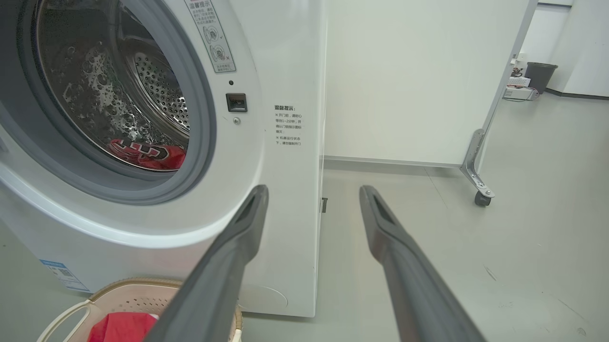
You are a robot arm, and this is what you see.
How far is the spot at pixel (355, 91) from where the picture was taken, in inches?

30.3 inches

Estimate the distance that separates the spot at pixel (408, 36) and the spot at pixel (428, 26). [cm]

5.5 centimeters

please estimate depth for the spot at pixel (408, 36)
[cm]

65.9 centimeters

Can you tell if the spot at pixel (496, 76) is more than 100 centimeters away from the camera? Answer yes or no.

no

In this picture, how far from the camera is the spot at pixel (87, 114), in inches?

18.1 inches

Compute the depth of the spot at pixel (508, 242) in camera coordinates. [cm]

64.6 centimeters

